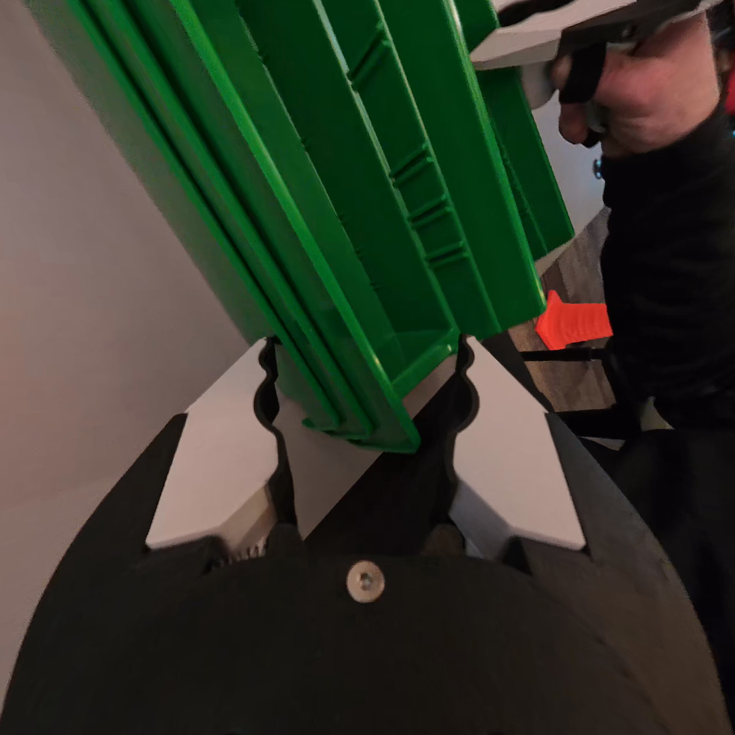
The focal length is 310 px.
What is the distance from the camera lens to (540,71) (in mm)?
230

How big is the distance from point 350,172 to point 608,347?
395mm

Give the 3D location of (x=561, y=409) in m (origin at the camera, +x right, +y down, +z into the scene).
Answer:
(1.189, 0.257, 1.891)

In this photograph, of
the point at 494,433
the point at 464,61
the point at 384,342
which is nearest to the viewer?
the point at 494,433

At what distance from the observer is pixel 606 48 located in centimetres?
21.0

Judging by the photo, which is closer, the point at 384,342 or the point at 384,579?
the point at 384,579

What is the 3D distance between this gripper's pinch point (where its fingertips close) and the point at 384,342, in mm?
97

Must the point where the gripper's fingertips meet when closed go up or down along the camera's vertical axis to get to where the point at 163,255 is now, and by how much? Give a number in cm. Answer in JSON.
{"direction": "up", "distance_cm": 5.5}

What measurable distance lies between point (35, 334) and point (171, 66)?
14.9 centimetres

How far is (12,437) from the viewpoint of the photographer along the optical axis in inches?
6.19

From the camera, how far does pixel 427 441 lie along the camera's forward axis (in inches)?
12.70

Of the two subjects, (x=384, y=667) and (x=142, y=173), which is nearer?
(x=384, y=667)

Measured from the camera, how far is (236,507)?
64mm

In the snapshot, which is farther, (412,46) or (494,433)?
(412,46)

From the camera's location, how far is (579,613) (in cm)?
4.9

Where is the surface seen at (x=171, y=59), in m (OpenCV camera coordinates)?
(-0.065, -0.102, 0.102)

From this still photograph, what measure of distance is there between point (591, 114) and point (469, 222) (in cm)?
17.4

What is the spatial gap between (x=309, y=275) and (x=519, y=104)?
0.805 feet

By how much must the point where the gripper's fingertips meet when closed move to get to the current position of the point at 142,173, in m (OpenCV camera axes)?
(-0.128, -0.095, 0.024)

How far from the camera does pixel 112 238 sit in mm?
180

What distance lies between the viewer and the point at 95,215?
17.6 centimetres

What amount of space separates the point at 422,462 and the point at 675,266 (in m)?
0.306

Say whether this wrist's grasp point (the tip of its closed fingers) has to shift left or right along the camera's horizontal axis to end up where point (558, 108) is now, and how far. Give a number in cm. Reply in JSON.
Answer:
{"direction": "right", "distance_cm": 29.2}

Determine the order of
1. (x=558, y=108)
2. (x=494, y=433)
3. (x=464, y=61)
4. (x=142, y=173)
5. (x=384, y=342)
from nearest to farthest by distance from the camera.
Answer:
(x=494, y=433)
(x=464, y=61)
(x=142, y=173)
(x=384, y=342)
(x=558, y=108)

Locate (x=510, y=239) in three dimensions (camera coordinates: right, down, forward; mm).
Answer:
(82, -73, 177)

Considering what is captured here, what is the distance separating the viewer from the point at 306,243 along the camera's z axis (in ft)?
0.360
